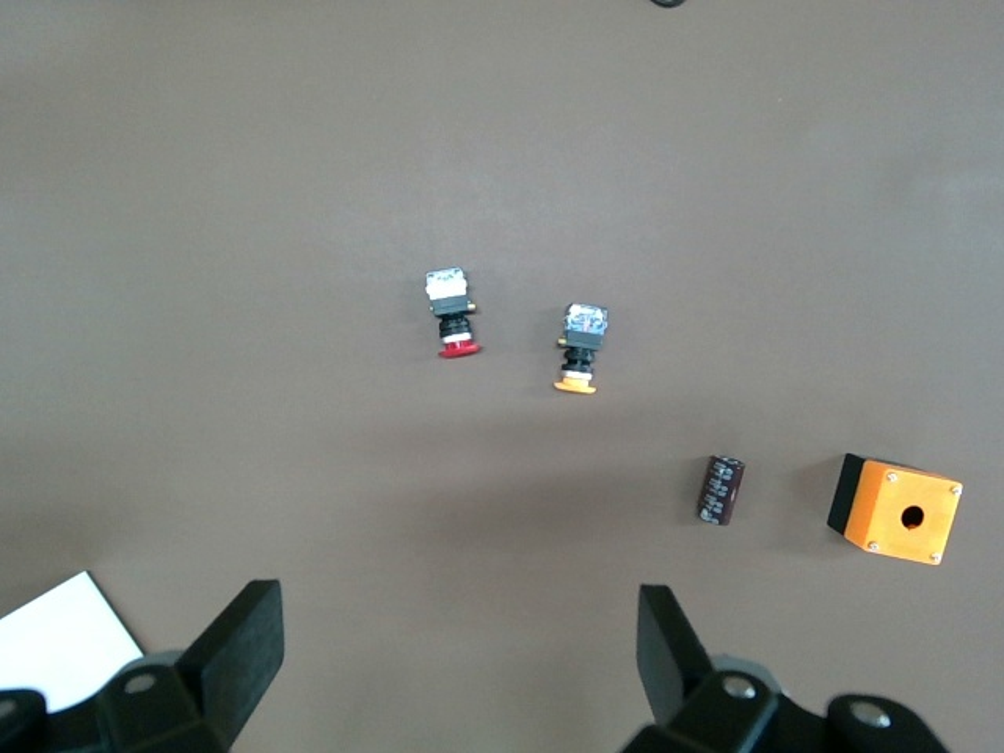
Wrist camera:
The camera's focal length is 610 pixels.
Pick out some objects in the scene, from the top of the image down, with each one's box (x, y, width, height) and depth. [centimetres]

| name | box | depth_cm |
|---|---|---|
| yellow push button switch | [827, 453, 135, 112] | 53.1 |
| black cylindrical capacitor | [698, 457, 47, 69] | 56.8 |
| white rectangular object | [0, 571, 143, 141] | 54.3 |

